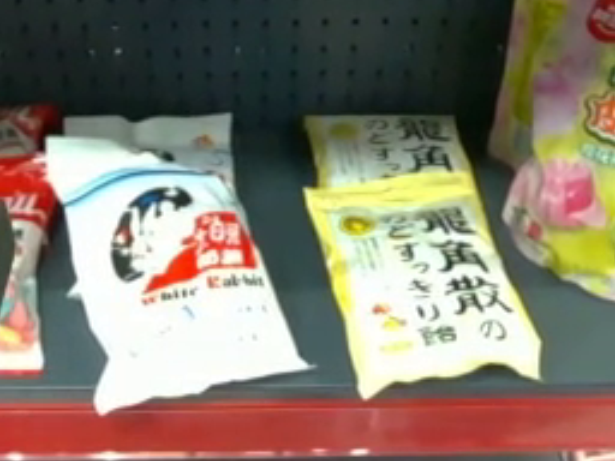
<question>What's the as-the-crow-flies distance from the white bag at column 181, row 267 to pixel column 42, row 51? A rough figure will do. Reply in plain English.</question>
<answer>The white bag at column 181, row 267 and pixel column 42, row 51 sit about 23 centimeters from each other.</answer>
<question>Please determine how far apart pixel column 387, row 354 and pixel column 87, row 166 are. A rough figure will do. Reply in plain English.</question>
<answer>Pixel column 87, row 166 lies at a distance from pixel column 387, row 354 of about 23 centimeters.</answer>
<question>What's the 3D distance pixel column 51, row 109 to pixel column 3, row 61? A rough figure will do. Reply in plain English.</question>
<answer>Pixel column 51, row 109 and pixel column 3, row 61 sit about 5 centimeters from each other.</answer>
<question>is the white bag at column 181, row 267 further away than 25 centimeters from cam
Reply YES or NO.</question>
<answer>YES</answer>
